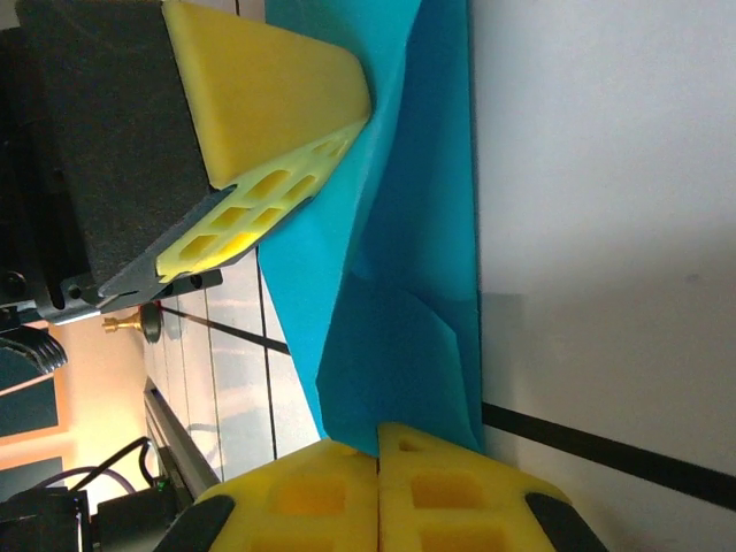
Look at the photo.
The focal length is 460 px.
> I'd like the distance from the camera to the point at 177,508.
Roughly 391 mm.
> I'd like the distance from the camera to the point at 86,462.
Roughly 641 mm.
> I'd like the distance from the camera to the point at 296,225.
Roughly 136 mm.
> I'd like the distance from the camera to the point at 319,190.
Roughly 122 mm.
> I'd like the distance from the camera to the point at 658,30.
Roughly 52 mm.
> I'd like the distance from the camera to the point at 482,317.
Roughly 80 mm.
